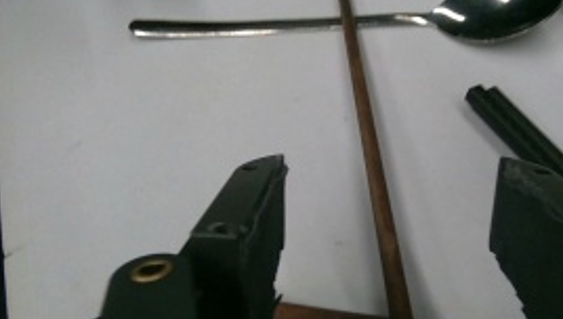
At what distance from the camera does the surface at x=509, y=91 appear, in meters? Depth: 0.162 m.
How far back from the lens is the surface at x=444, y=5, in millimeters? It's 184 mm away.
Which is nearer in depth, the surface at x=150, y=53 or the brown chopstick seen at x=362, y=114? The brown chopstick seen at x=362, y=114 is the nearer one.
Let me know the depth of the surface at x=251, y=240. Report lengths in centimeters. I'd say 7.2 cm.
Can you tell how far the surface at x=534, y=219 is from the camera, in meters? Depth: 0.076 m.
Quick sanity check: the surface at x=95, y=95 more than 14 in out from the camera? No
